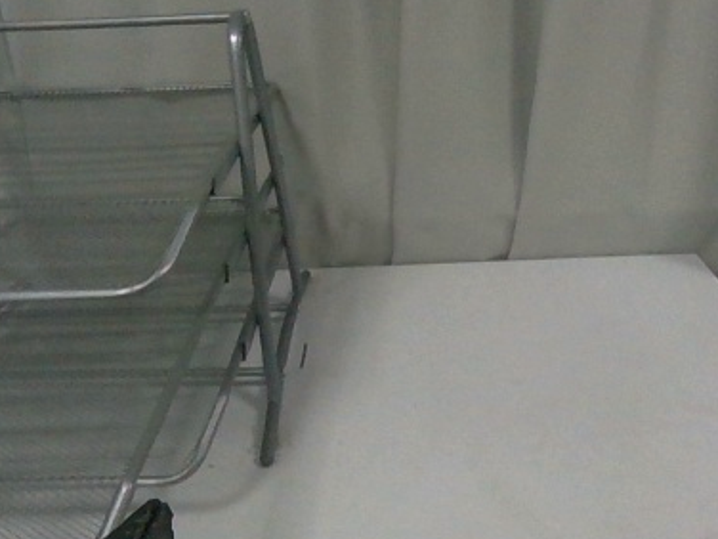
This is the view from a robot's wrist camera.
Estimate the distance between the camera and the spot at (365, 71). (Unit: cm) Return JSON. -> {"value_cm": 66.9}
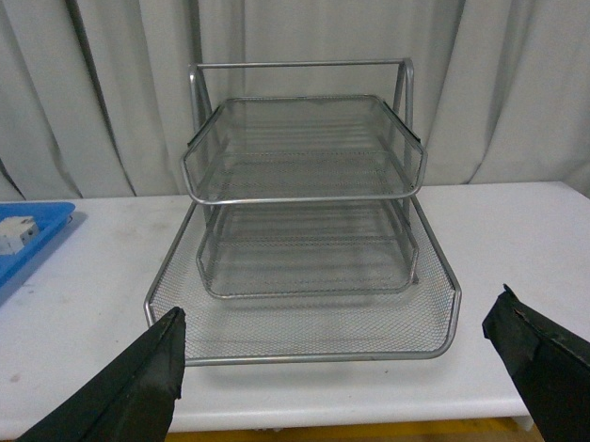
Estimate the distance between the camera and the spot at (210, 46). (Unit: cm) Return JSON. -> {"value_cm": 59.8}
